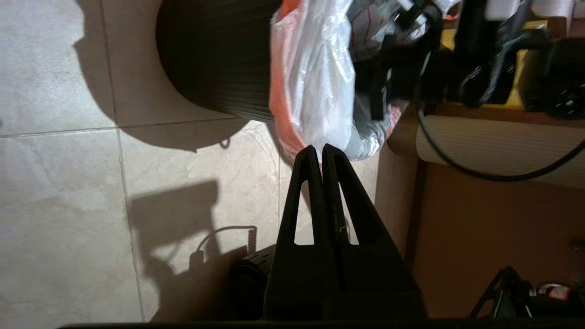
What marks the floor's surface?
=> Thin, straight grout lines divide the pale floor into tiles.
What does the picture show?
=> A dark gripper points toward a translucent plastic bag beside a dark rounded object, above a pale tiled floor.
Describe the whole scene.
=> A black gripper with tapered fingers reaches in from the bottom edge over a pale tiled floor with strong shadows. Near the top are a dark rounded object and a crinkled translucent bag with reddish-orange edges. On the right are black equipment, a dark cable and a brown surface.
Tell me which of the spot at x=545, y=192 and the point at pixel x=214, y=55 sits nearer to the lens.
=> point at pixel x=214, y=55
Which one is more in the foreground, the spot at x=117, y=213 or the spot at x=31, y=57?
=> spot at x=31, y=57
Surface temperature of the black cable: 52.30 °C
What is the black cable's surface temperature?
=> The black cable's surface temperature is 52.30 °C.
